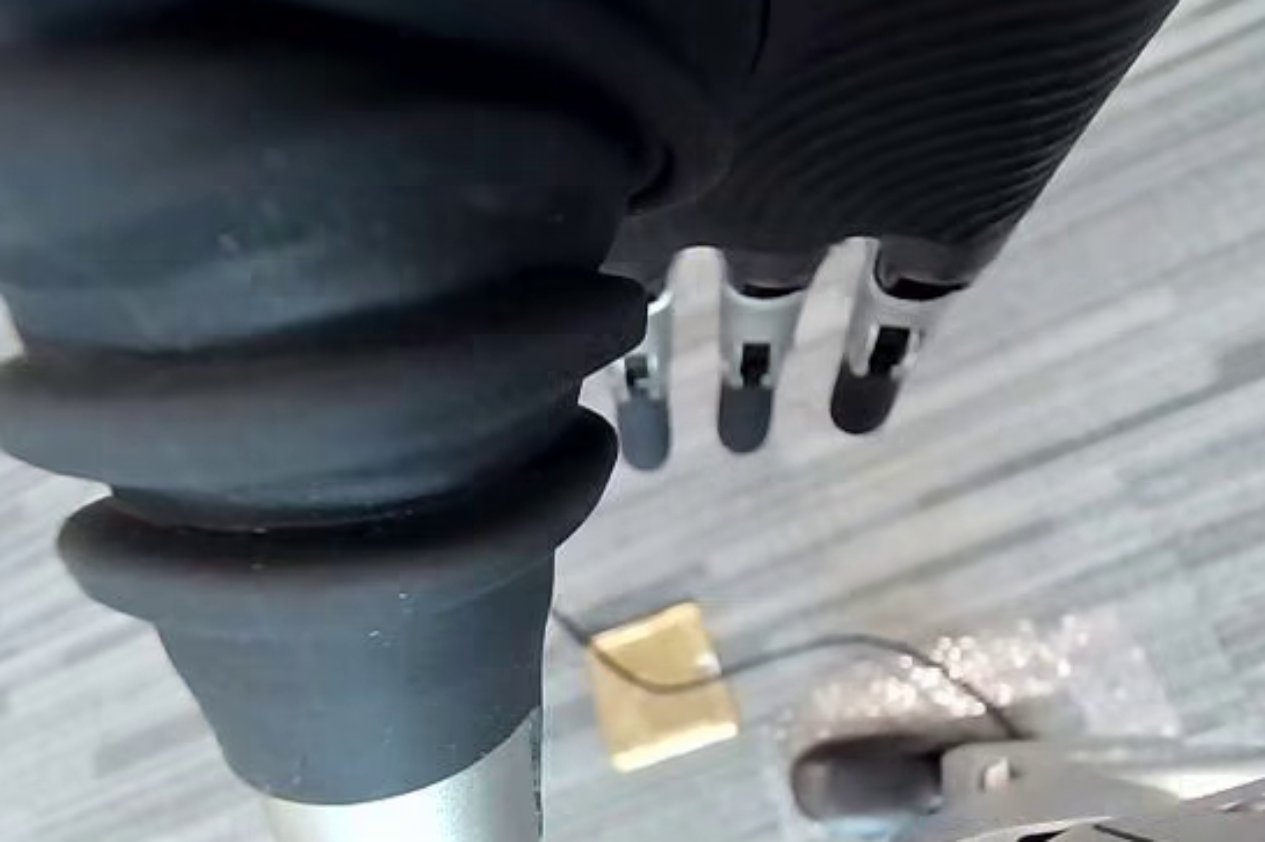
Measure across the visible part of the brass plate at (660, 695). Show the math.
True size ~ 12.0 cm
Opposite edges: (634, 622), (681, 755)
Size in the image = sqrt((681 - 634)**2 + (755 - 622)**2) = 141 px
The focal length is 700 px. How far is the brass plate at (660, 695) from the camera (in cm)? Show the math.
Depth = focal length * true size / size in the image = 700 * 12.0 / 141 = 59.6 cm
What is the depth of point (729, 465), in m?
0.639
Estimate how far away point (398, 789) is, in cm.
7.0
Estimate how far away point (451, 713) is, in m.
0.067
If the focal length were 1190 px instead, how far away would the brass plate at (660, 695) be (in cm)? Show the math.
Depth = focal length * true size / size in the image = 1190 * 12.0 / 141 = 101.3 cm
